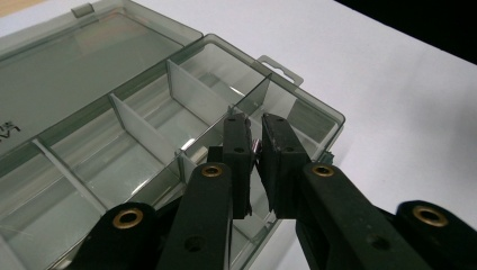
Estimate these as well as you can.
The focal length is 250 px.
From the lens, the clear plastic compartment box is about 16.1 cm away.
